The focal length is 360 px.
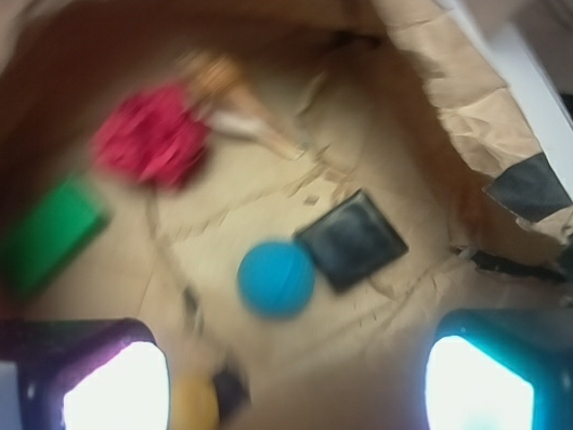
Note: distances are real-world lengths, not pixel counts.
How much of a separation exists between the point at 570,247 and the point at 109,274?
0.212 meters

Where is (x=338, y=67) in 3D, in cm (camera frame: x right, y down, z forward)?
(3.2, -9.0, 21.7)

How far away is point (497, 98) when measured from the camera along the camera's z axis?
119 millimetres

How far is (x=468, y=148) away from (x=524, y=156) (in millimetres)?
18

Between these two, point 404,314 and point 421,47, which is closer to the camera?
point 421,47

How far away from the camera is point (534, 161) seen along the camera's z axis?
4.48 inches

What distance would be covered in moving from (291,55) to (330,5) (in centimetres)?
6.8

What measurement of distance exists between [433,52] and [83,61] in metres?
0.171

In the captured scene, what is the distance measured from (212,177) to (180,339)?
94mm

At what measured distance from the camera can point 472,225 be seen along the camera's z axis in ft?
0.637

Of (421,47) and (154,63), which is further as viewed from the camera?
(154,63)

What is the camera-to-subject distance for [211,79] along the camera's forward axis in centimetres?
18.9

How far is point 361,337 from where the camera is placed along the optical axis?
20.3 centimetres

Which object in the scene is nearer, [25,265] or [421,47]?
[421,47]

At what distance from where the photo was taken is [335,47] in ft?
0.705

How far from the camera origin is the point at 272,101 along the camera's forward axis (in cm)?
21.5

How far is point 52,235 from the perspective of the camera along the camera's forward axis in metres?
0.189

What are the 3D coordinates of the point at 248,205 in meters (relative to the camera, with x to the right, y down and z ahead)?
(-0.022, -0.006, 0.211)

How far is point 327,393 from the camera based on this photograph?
0.650 ft

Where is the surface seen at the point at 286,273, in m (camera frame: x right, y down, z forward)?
(0.000, 0.029, 0.177)

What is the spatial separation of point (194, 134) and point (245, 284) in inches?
3.11
